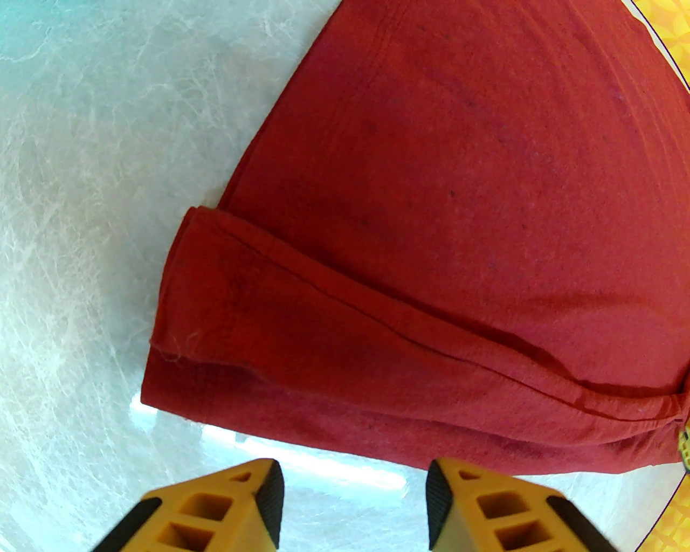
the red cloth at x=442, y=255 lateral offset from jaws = Right: 4.5 cm
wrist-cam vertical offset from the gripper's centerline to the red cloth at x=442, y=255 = Up: 3.3 cm
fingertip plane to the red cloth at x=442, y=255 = 6.1 cm
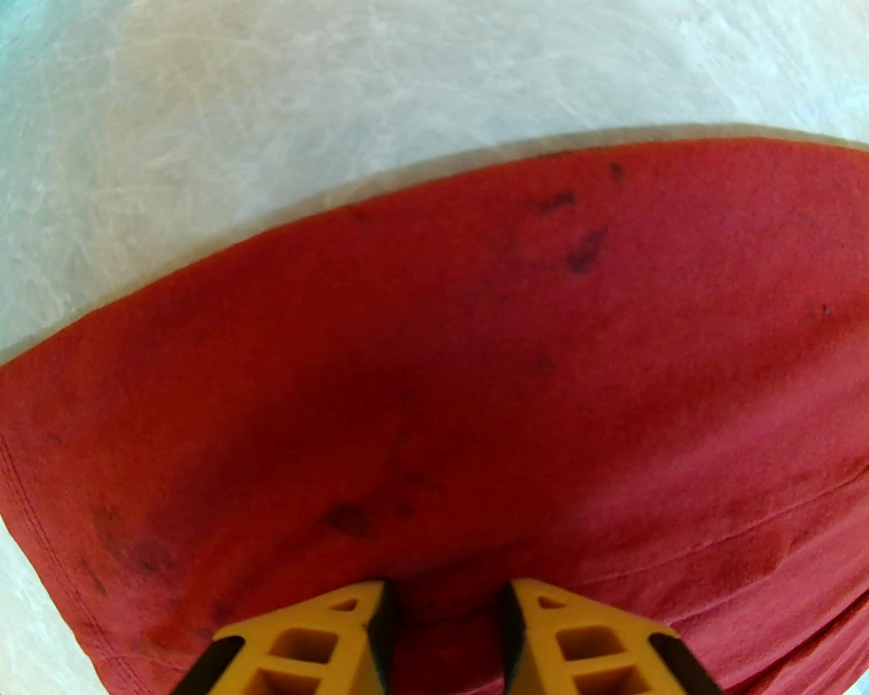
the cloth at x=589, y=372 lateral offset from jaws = Right: 3.5 cm
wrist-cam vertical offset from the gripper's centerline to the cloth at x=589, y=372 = Up: 4.3 cm
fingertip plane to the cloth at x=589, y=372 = 1.1 cm
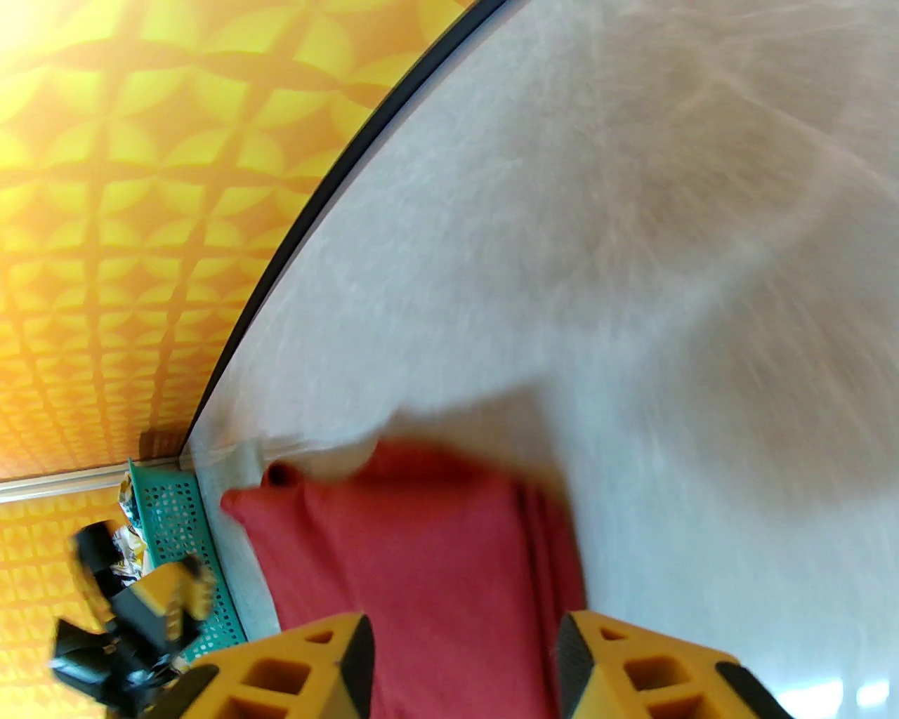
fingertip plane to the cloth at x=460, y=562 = 5.2 cm
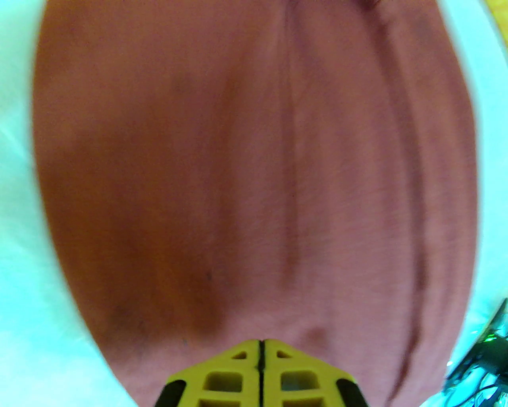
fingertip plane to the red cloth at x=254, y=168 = 4.1 cm
